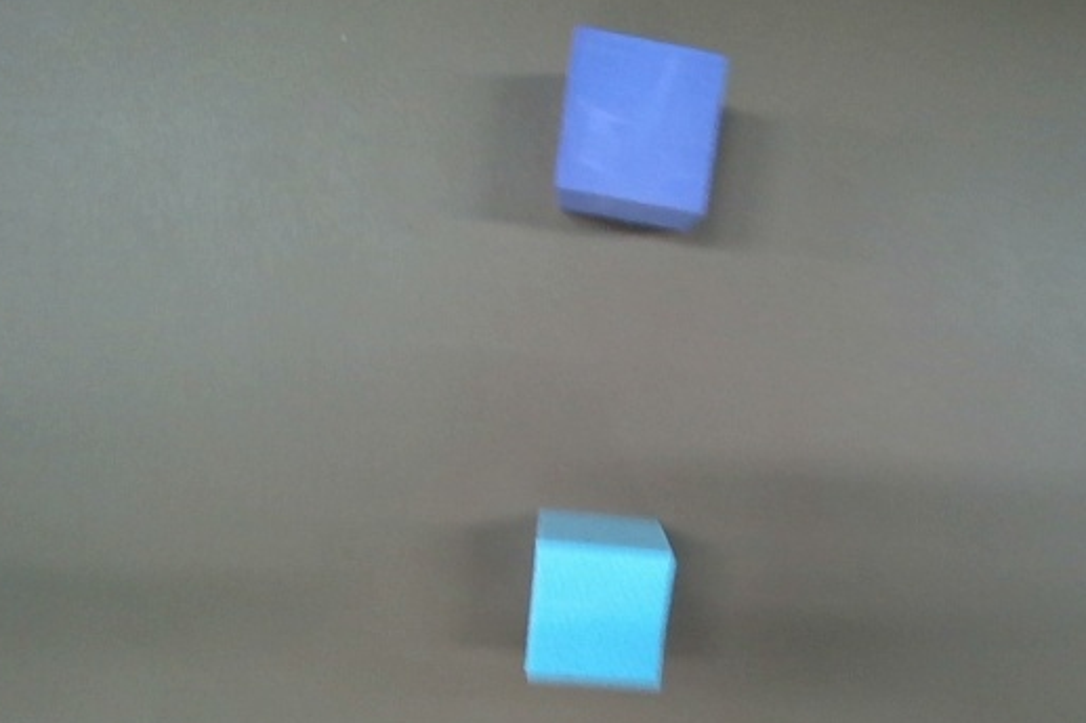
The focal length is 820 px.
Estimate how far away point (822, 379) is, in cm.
40.2
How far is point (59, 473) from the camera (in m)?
0.38
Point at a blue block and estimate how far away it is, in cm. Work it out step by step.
Pixel: (643, 104)
Edge pixels: (626, 221), (652, 40)
Apparent size = √((652 - 626)² + (221 - 40)²) = 183 px
Real size ≈ 7.0 cm
Depth = focal length × real size / apparent size = 820 × 7.0 / 183 = 31.4 cm
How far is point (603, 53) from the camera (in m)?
0.31
